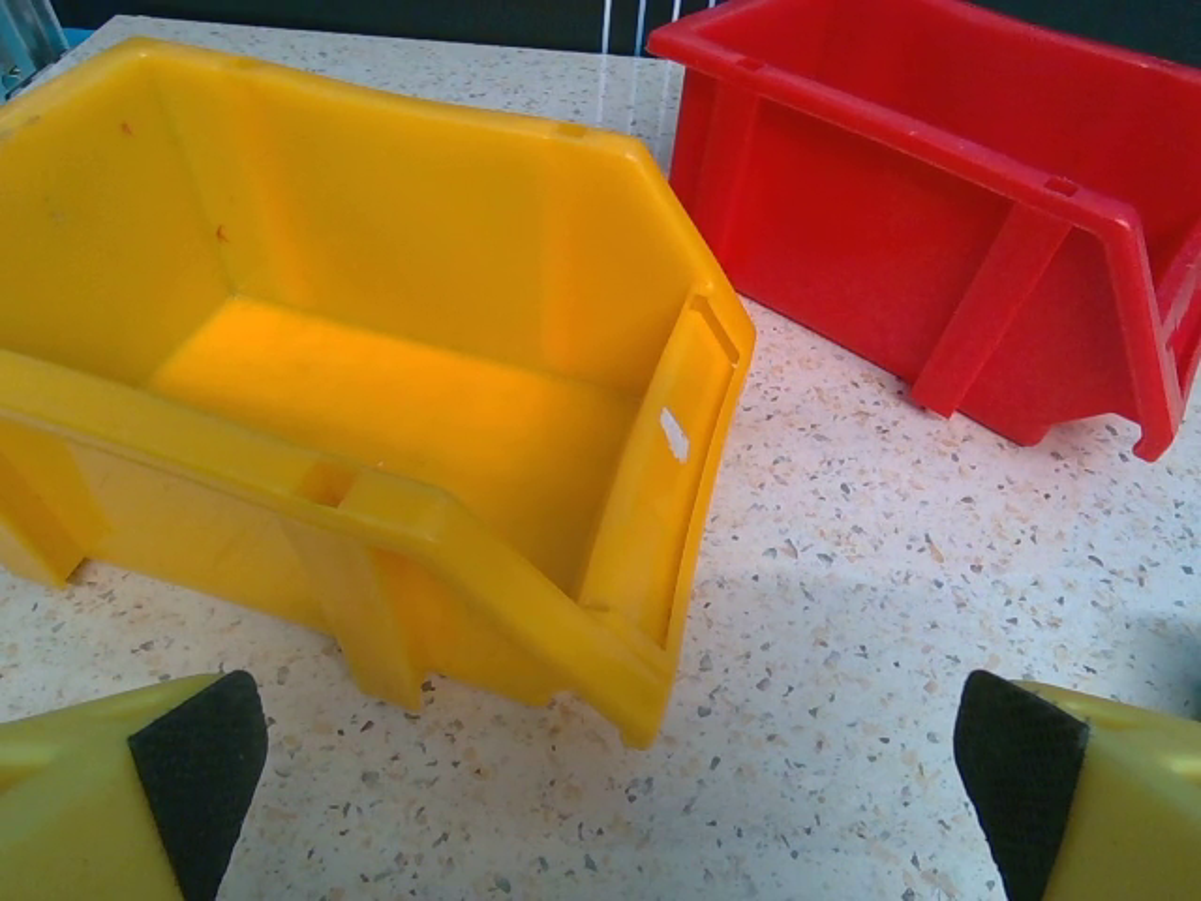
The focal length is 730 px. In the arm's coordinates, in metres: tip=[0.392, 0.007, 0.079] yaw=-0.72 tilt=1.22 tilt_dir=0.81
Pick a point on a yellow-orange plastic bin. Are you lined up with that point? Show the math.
Yellow-orange plastic bin: pixel (434, 226)
Spot straight below the gripper: (579, 857)
Offset right in the picture ≈ -0.047 m
Offset up in the picture ≈ 0.140 m
Picture right, in the arm's axes = (cos(yaw), sin(yaw)) = (cos(-0.72), sin(-0.72)) = (0.752, -0.659)
Picture up, in the arm's axes = (-sin(yaw), cos(yaw)) = (0.659, 0.752)
Move = offset right × picture right + offset up × picture up = -0.047 × (0.752, -0.659) + 0.140 × (0.659, 0.752) = (0.057, 0.136) m
Target = tip + move = (0.392, 0.007) + (0.057, 0.136) = (0.449, 0.143) m
Length of the move = √(0.057² + 0.136²) = 0.147 m
Lined up (within 0.02 m)? 0.147 ≥ 0.02, so no
